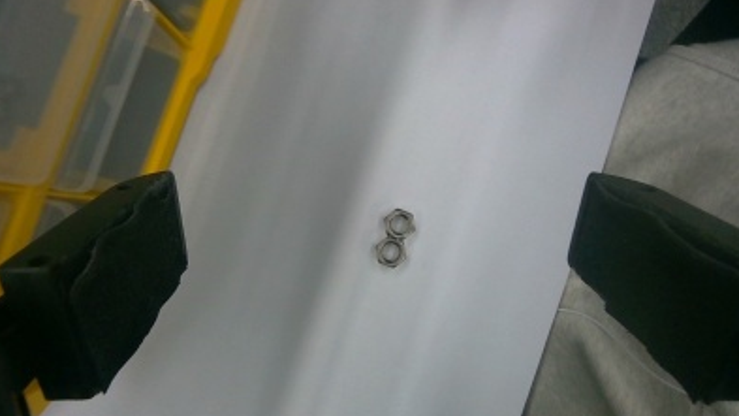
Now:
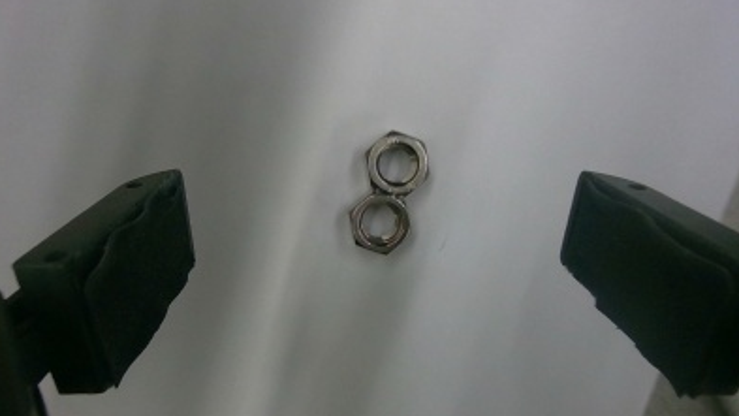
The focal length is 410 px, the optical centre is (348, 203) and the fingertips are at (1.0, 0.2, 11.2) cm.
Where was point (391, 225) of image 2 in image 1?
[397, 254]
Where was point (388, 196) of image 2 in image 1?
[394, 239]
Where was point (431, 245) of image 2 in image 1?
[418, 265]
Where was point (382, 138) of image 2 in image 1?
[393, 211]
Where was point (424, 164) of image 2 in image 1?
[412, 224]
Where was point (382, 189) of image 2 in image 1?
[392, 235]
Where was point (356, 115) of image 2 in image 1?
[381, 200]
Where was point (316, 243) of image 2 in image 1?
[359, 261]
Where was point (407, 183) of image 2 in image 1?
[403, 233]
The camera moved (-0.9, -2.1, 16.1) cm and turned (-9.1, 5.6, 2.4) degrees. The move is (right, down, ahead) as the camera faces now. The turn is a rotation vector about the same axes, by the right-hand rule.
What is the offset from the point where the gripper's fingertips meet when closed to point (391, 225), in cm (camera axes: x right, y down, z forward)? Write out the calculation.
Same point in image 1: (397, 254)
Lens distortion: small
With the camera's turn undone = (397, 254) rotated by (9.1, -5.6, -2.4) degrees = (357, 187)
Disparity in y = 187 - 225 = -38 px
Pixels from centre = 187 - 203 = -16 px
Depth = (focal length * move down - pixels from centre * move ahead) / disparity = (410 * (-2.1) - (-16) * 16.1) / (-38) = (-861 - (-257.6)) / (-38) = -603.4 / (-38) = 15.9 cm
Right of the camera = (x - centre x) * depth / focal length = (391 - 348) * 15.9 / 410 = 1.7 cm
Down from the camera = (y - centre y) * depth / focal length = (225 - 203) * 15.9 / 410 = 0.9 cm
From the fingertips = (right, down, depth) - fingertips = (1.7, 0.9, 15.9) - (1.0, 0.2, 11.2) = (0.7, 0.7, 4.7) cm
Between the fingers? no
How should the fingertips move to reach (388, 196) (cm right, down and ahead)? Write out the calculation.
Same point in image 1: (394, 239)
Lens distortion: small
With the camera's turn undone = (394, 239) rotated by (9.1, -5.6, -2.4) degrees = (354, 173)
Disparity in x = 354 - 388 = -34 px
Pixels from centre = 354 - 348 = 6 px
Depth = (focal length * move right - pixels from centre * move ahead) / disparity = (410 * (-0.9) - 6 * 16.1) / (-34) = (-369 - 96.6) / (-34) = -465.6 / (-34) = 13.7 cm
Right of the camera = (x - centre x) * depth / focal length = (388 - 348) * 13.7 / 410 = 1.3 cm
Down from the camera = (y - centre y) * depth / focal length = (196 - 203) * 13.7 / 410 = -0.2 cm
From the fingertips = (right, down, depth) - fingertips = (1.3, -0.2, 13.7) - (1.0, 0.2, 11.2) = (0.3, -0.4, 2.5) cm
Between the fingers? no
